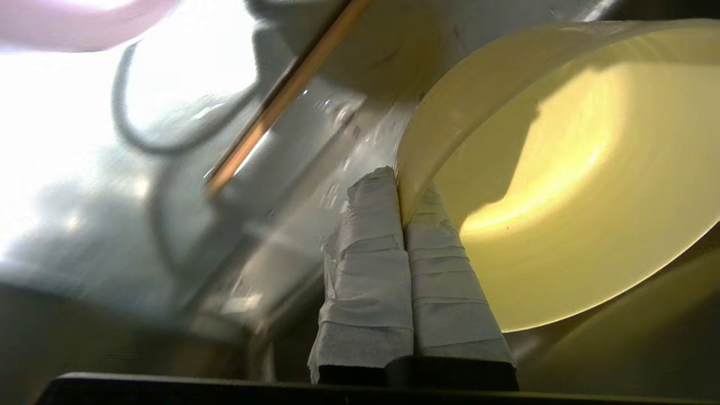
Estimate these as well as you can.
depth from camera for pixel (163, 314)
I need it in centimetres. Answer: about 25.5cm
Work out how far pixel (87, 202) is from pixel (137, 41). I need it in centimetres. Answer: about 9.8cm
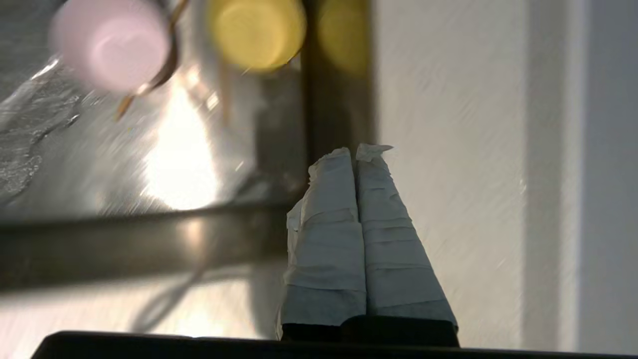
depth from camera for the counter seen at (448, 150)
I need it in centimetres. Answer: about 30.3cm
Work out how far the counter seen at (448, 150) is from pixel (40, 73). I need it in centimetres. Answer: about 47.4cm
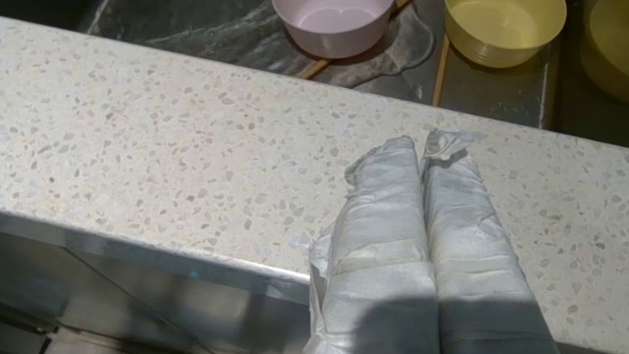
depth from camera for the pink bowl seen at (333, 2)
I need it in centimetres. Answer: about 56.1cm
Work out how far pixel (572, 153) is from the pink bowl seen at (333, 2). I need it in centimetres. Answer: about 37.5cm
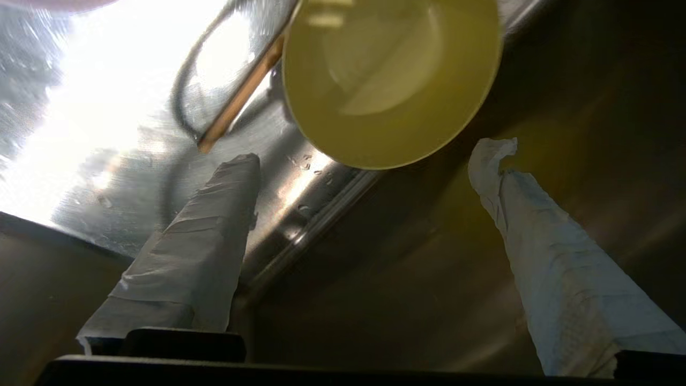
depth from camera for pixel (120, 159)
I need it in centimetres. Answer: about 22.7cm
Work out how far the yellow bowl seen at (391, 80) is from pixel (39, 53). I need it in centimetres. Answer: about 20.1cm
